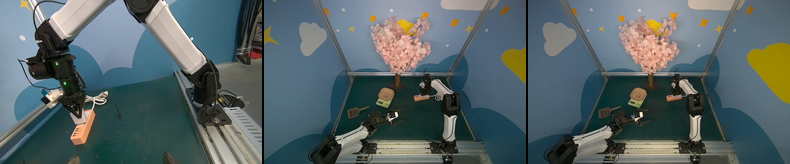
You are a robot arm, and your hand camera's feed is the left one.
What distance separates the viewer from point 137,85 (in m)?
0.624

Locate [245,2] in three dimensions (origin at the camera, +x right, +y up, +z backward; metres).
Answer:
(0.471, 0.307, -0.532)

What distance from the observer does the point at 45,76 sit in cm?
29.9

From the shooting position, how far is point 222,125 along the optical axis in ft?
1.013

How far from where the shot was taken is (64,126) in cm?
44.0

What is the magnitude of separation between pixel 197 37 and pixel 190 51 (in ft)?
1.187

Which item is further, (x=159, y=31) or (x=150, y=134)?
(x=150, y=134)

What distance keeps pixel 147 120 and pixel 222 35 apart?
0.536 meters

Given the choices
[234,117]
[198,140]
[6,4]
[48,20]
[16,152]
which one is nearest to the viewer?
[48,20]

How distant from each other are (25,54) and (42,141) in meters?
0.420

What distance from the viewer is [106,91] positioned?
23.33 inches

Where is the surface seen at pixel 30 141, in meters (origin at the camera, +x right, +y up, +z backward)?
(-0.434, -0.237, -0.398)

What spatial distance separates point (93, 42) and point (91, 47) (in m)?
0.028

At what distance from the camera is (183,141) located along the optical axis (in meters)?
0.290

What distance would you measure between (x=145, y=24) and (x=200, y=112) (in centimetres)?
27.7

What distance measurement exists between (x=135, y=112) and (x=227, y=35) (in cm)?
55.6

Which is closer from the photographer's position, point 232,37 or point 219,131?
point 219,131

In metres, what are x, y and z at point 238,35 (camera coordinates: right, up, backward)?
(0.497, 0.200, -0.575)

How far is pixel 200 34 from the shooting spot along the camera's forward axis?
1.903 feet

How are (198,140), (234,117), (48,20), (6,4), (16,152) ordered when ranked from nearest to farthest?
1. (48,20)
2. (198,140)
3. (234,117)
4. (16,152)
5. (6,4)

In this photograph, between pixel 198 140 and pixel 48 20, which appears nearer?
pixel 48 20

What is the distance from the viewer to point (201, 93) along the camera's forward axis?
35.1 centimetres

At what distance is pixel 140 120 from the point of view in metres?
0.383
